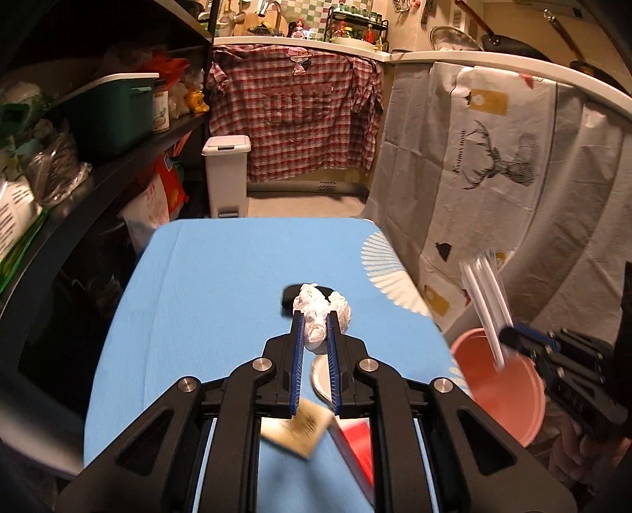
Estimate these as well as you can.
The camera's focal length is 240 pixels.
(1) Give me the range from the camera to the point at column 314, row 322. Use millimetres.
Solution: 124
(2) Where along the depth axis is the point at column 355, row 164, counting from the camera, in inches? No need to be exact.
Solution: 47
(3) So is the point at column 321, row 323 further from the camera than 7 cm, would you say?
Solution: Yes
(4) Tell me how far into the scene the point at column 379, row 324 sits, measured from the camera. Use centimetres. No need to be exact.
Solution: 32
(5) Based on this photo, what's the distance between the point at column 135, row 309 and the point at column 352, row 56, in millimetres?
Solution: 1227
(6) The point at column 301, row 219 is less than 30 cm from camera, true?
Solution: No
